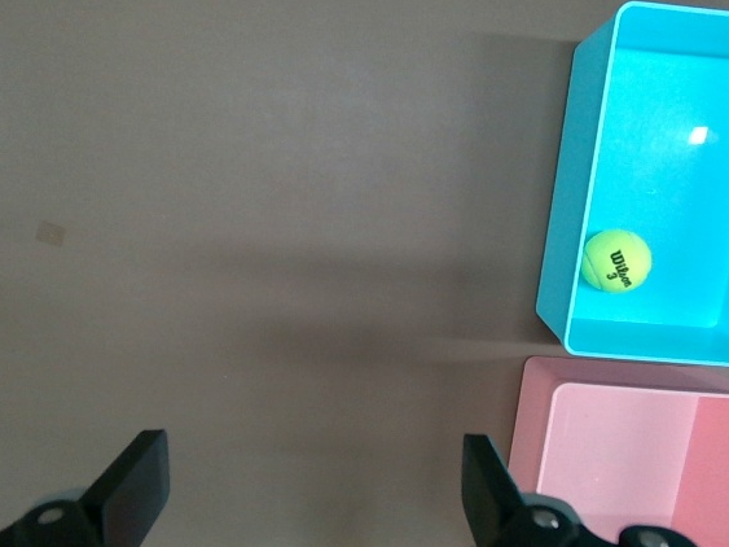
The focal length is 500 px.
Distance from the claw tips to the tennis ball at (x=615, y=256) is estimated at 446mm.
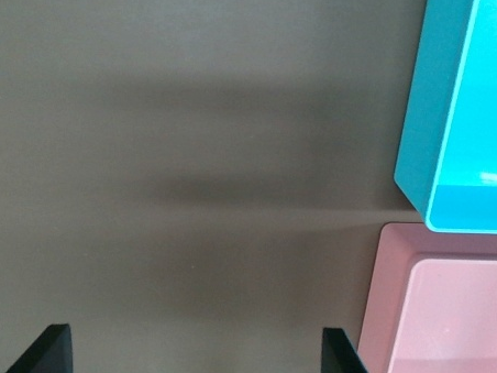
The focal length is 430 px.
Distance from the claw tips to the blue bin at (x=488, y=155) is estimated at 443mm.
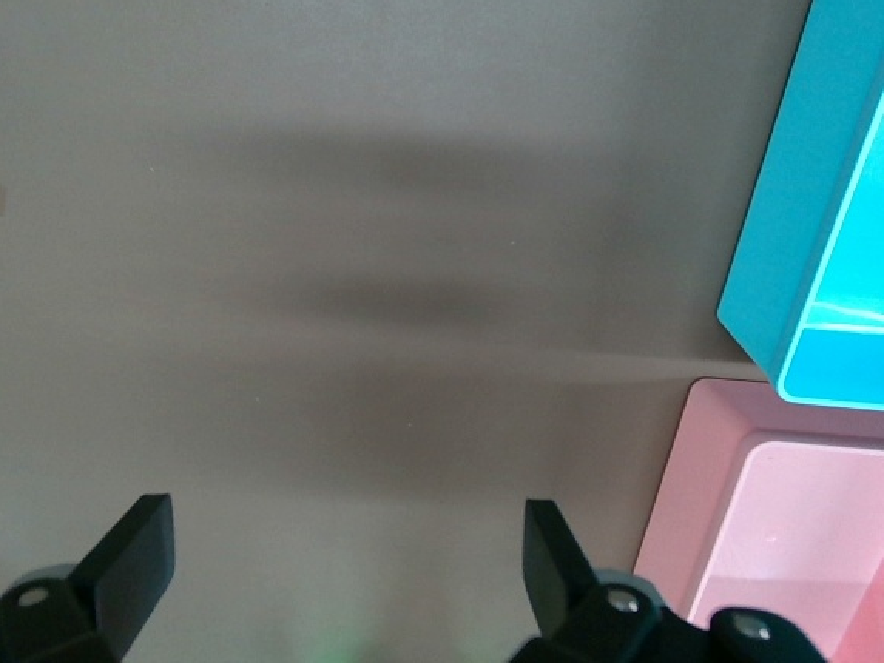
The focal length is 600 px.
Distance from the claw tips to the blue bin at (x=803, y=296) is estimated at 319mm.
